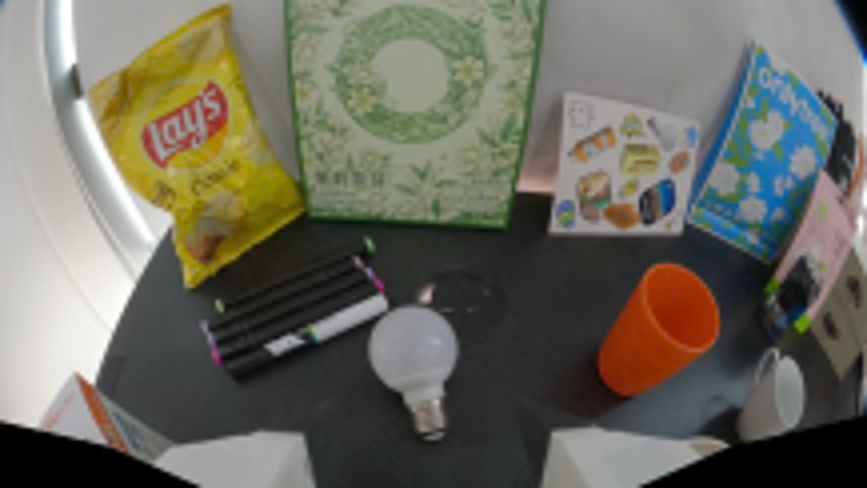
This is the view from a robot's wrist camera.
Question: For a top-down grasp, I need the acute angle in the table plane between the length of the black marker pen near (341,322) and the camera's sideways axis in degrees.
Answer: 34 degrees.

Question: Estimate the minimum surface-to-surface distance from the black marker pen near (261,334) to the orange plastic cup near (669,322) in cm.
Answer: 17.8 cm.

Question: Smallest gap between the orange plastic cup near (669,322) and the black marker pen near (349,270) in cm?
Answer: 19.8 cm.

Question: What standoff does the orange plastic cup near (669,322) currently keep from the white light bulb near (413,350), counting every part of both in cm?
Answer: 11.2 cm.

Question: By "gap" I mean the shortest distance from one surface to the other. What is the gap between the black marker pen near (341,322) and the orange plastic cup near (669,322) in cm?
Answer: 16.8 cm.

